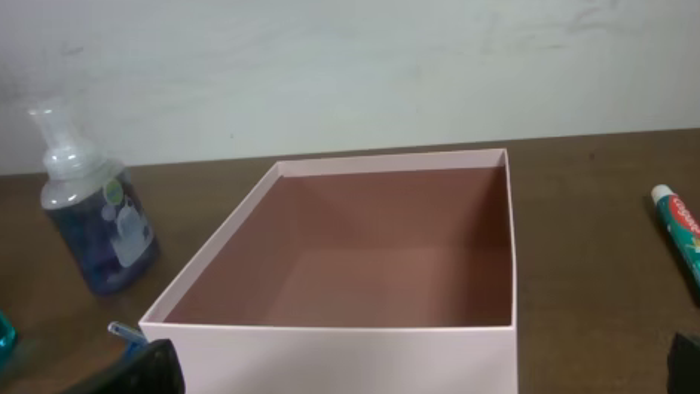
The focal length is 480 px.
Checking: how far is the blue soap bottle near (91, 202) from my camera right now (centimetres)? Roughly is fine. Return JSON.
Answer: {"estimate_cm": 40}
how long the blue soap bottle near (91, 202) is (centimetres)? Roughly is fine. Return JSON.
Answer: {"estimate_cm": 16}
